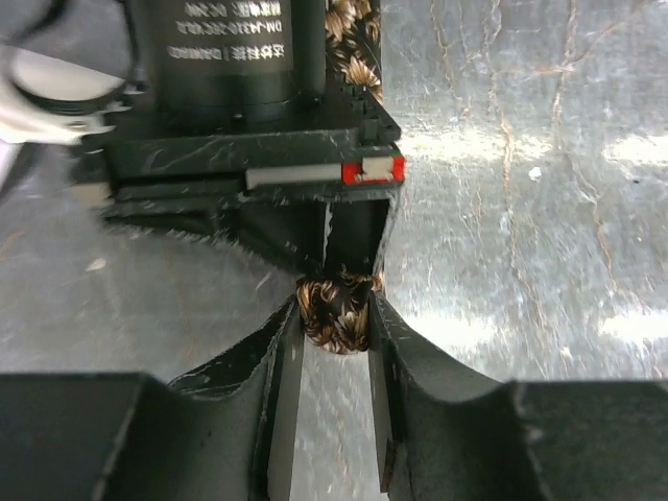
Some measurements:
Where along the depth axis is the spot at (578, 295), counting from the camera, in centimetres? 22.1 cm
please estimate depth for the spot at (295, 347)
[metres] 0.118 m
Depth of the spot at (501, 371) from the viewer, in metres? 0.221 m
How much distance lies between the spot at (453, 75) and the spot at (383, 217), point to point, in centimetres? 10.5 cm
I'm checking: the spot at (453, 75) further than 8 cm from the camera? yes
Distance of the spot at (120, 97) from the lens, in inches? 5.4 in
